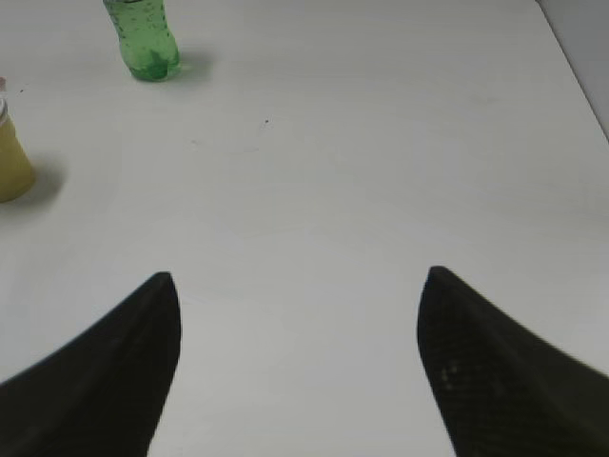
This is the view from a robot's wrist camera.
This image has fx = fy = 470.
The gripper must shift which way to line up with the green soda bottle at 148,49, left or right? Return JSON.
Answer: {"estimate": "left"}
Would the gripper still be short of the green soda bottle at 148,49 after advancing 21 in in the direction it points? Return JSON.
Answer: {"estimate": false}
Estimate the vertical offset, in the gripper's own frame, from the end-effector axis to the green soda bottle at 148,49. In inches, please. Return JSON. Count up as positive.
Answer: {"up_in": 1.0}
